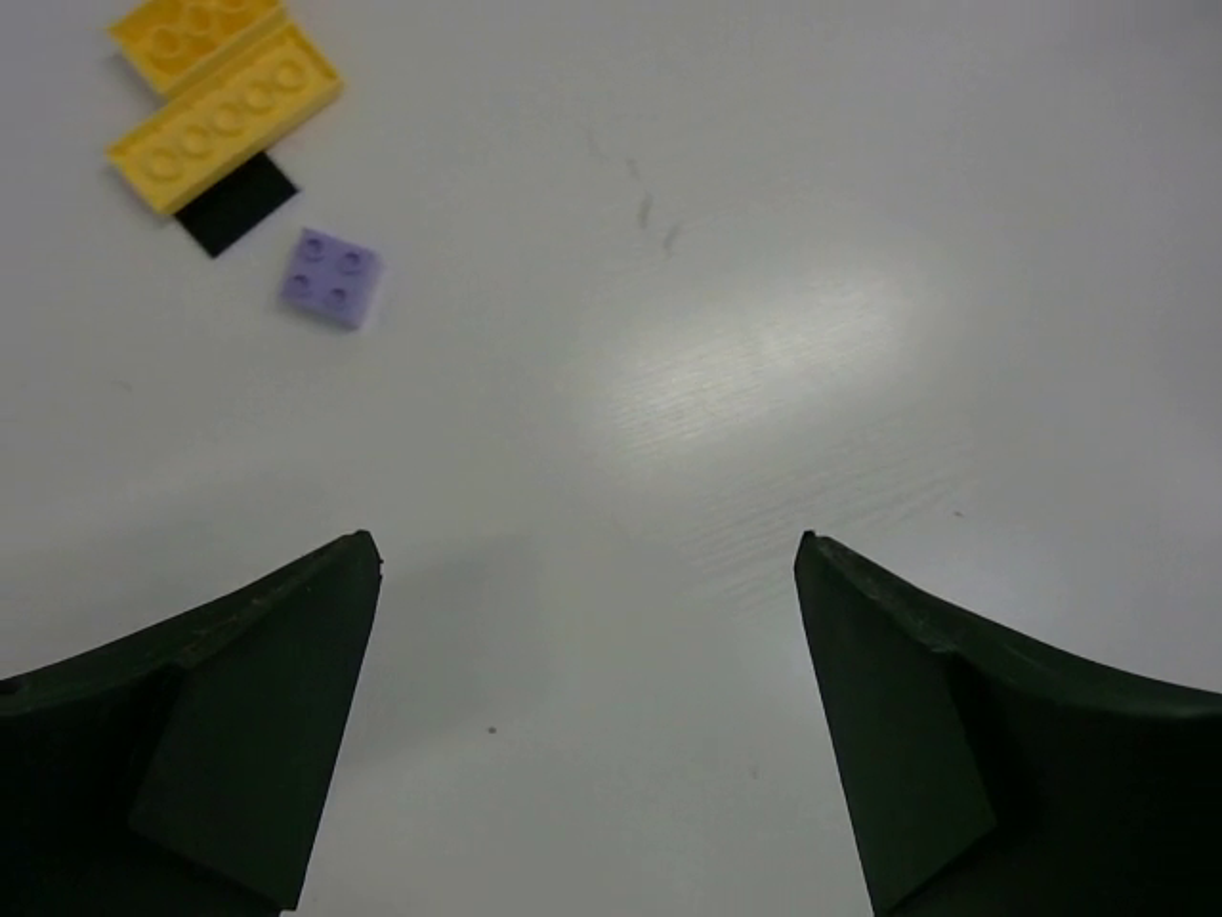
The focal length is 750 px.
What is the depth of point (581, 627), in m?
0.346
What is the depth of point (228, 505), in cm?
32.1
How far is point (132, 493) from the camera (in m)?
0.315
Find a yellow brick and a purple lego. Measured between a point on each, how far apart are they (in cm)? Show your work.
Yellow brick: pixel (264, 90), depth ≈ 31.4 cm
Purple lego: pixel (333, 276), depth ≈ 30.9 cm
Difference across the image ≈ 8.6 cm
Depth difference = 31.4 − 30.9 = 0.5 cm
Distance = √(difference across the image² + depth difference²) = √(8.6² + 0.5²) = 8.6 cm
